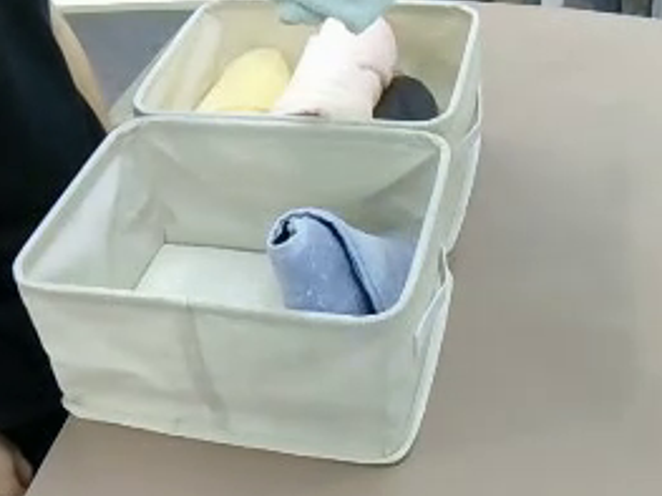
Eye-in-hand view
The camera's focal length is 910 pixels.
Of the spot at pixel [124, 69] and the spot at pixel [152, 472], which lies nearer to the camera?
The spot at pixel [152, 472]
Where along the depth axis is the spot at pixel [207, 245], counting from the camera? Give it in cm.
82.8 cm
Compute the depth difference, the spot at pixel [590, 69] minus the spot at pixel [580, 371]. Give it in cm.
35.4 cm
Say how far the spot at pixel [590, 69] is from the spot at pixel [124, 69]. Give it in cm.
215.0 cm
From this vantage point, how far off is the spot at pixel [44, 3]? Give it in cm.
83.1 cm
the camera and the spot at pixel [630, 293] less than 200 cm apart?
Yes
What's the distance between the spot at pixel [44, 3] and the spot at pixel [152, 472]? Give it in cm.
46.7 cm
